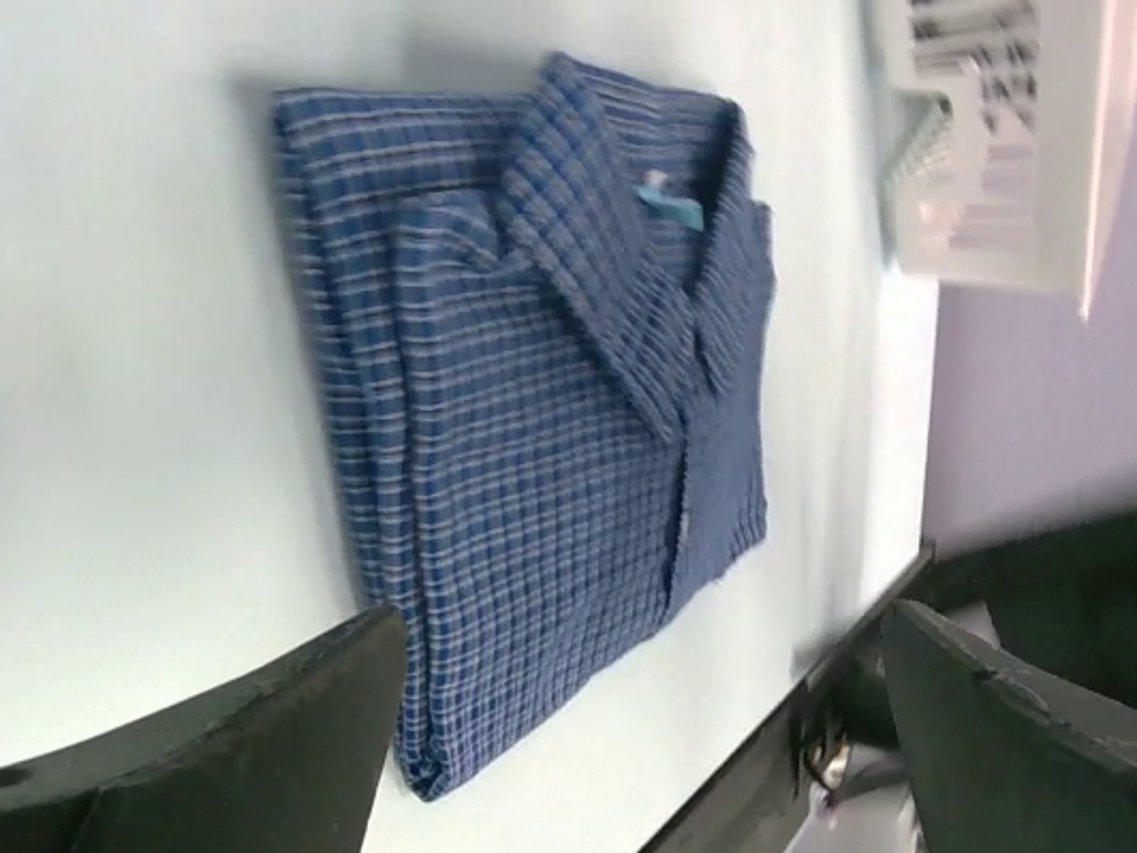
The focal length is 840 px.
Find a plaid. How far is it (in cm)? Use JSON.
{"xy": [539, 351], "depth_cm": 24.5}
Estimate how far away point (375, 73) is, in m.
0.22
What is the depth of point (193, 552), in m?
0.20
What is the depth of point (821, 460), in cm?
57.3
